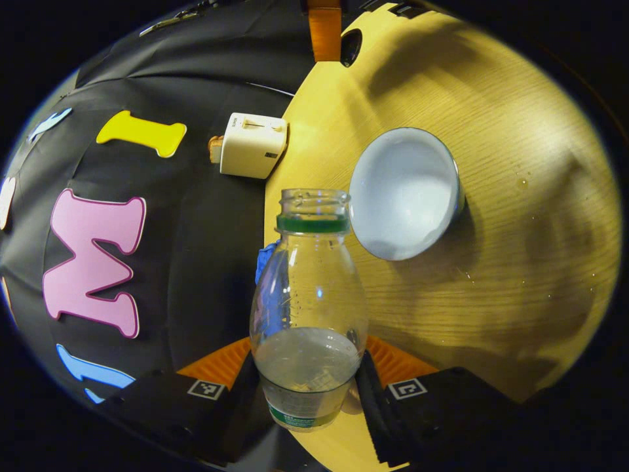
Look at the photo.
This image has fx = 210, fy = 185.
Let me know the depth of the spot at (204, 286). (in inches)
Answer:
16.6 in
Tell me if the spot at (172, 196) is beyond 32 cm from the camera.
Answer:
yes
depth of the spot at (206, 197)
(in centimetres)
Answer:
49.1 cm
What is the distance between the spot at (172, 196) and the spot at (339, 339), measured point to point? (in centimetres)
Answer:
53.8 cm
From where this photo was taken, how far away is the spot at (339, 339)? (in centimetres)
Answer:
8.0 cm
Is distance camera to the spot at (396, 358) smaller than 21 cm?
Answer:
yes
